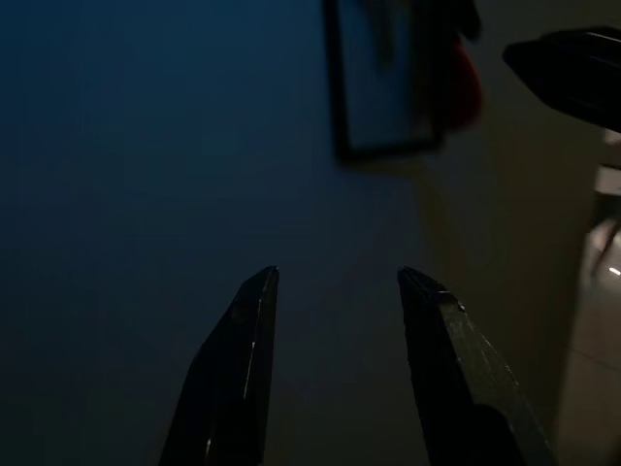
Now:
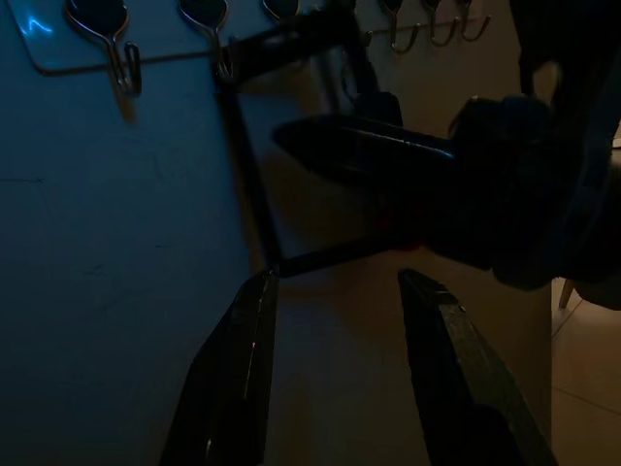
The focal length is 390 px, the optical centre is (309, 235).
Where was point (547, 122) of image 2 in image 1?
out of view
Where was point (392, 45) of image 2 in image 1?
out of view
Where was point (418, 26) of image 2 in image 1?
out of view
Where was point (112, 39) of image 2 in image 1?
out of view
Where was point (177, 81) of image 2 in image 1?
out of view
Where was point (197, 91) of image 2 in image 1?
out of view
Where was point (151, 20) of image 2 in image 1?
out of view
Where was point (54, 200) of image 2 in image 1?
out of view
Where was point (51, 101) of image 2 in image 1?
out of view
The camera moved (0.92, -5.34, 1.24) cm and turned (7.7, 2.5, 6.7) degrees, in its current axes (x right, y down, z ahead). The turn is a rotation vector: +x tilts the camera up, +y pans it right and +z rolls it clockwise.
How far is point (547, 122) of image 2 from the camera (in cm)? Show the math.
Same point in image 1: out of view, so can't triangulate
Depth ≈ 13.4 cm
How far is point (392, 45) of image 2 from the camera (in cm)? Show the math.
Same point in image 1: out of view, so can't triangulate
Depth ≈ 23.1 cm
